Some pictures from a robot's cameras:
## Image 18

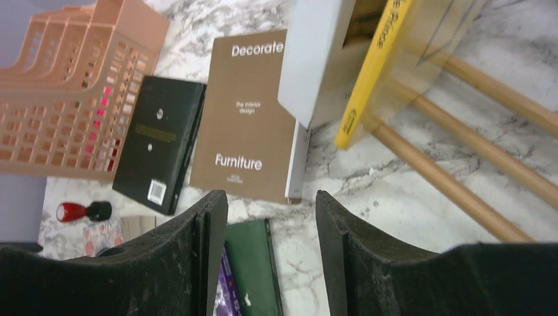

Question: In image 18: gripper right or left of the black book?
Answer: right

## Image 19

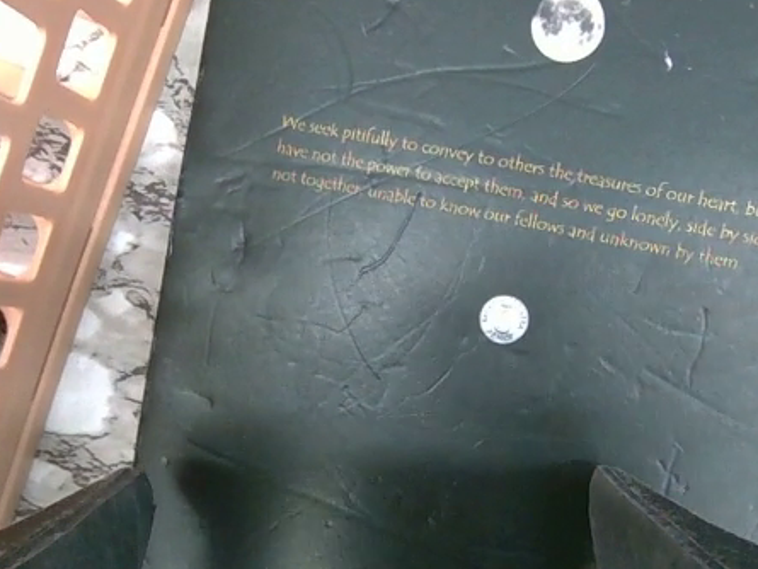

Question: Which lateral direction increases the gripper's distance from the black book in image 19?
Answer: left

